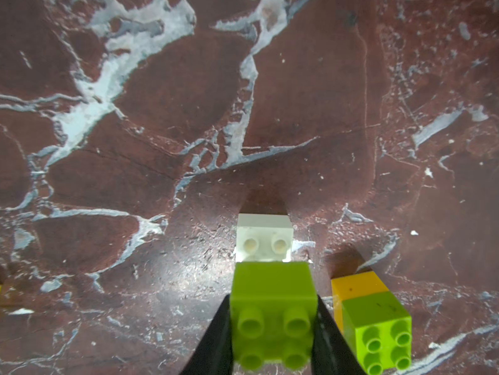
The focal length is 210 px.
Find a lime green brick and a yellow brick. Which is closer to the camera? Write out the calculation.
Lime green brick: pixel (274, 294), depth: about 7.5 cm
Yellow brick: pixel (351, 287), depth: about 14.1 cm
Compare the depths: 7.5 < 14.1
Closer: lime green brick
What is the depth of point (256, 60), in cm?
11.5
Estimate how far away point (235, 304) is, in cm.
7.4
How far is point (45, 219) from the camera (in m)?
0.12
